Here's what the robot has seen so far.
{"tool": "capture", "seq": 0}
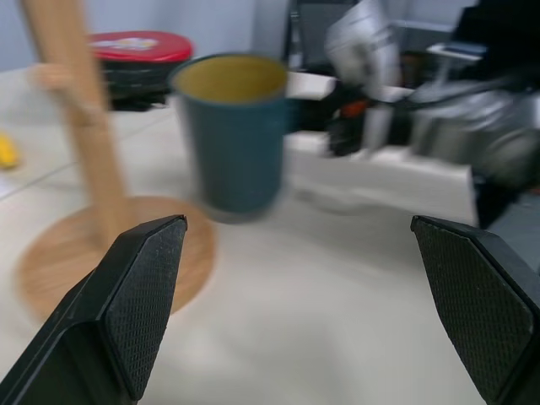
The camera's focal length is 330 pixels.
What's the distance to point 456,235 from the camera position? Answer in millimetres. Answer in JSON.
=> {"estimate_mm": 79}
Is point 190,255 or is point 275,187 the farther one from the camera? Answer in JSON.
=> {"estimate": "point 275,187"}
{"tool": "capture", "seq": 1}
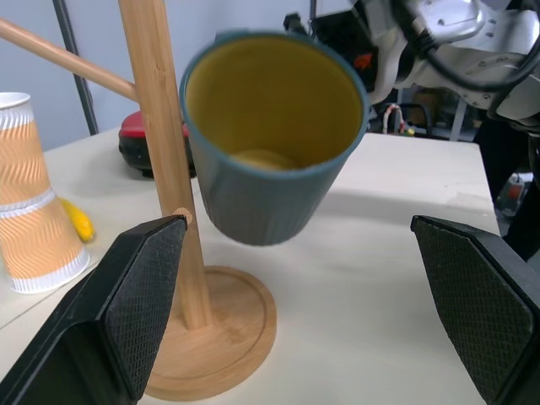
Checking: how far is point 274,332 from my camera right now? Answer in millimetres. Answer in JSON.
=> {"estimate_mm": 262}
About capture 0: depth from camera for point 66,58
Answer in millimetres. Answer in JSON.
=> {"estimate_mm": 160}
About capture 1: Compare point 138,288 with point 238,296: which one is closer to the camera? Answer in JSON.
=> {"estimate": "point 138,288"}
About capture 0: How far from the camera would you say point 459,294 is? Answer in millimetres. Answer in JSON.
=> {"estimate_mm": 78}
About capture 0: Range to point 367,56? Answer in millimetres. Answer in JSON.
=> {"estimate_mm": 241}
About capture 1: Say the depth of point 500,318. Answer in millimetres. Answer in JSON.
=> {"estimate_mm": 65}
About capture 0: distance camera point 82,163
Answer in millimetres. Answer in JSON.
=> {"estimate_mm": 192}
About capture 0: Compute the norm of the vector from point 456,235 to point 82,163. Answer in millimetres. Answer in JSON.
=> {"estimate_mm": 193}
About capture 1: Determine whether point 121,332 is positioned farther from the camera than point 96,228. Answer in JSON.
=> {"estimate": false}
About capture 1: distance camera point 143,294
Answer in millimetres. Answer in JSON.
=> {"estimate_mm": 70}
